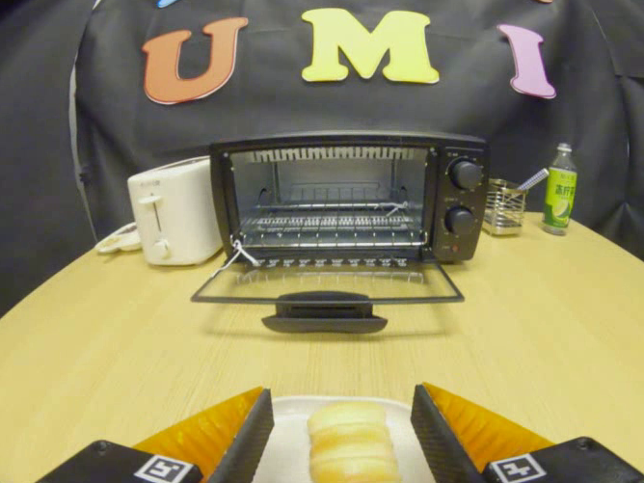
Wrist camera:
- What's the range from the camera to the white pop-up toaster at pixel 174,211?
- 41.0 centimetres.
- How far away from the viewer does the black toaster oven at pixel 347,200 sit?
- 56.3 centimetres.
- What's the straight distance from the white pop-up toaster at pixel 174,211 over to the green bottle at pixel 559,190?
- 67.0 centimetres.
- Please report the distance between the lens and the green bottle at pixel 559,190.
- 48.3 centimetres.
- In this picture, how far from the camera is the point at 227,128?
- 73.1 centimetres.
- How much further from the camera does the point at 513,135 appear to be than the point at 236,174?
- 32.2 centimetres.
- Do you think the point at 576,192 or the point at 456,418 is closer to the camera?
- The point at 456,418.
